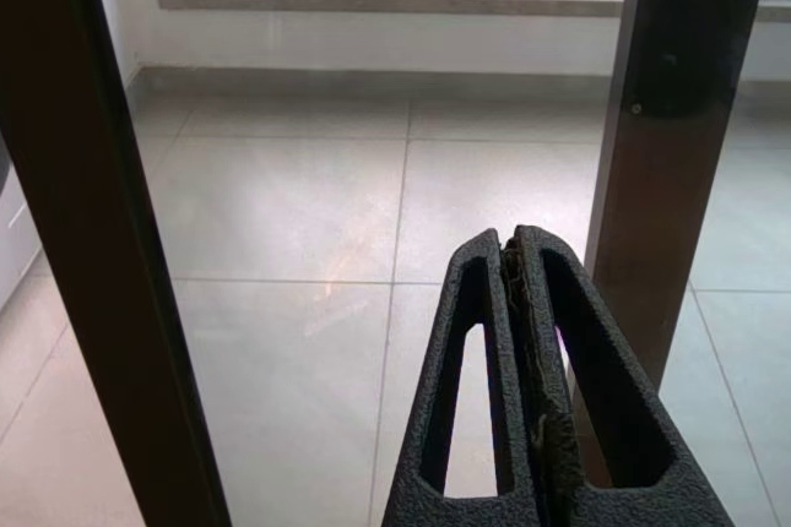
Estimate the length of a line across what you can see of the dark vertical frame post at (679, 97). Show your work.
Actual size: about 9.1 cm
Edge pixels: (612, 81), (730, 109)
Size in the image = sqrt((730 - 612)^2 + (109 - 81)^2) = 121 px
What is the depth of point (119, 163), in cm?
59.1
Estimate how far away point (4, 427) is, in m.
1.272
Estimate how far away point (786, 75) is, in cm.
56.0
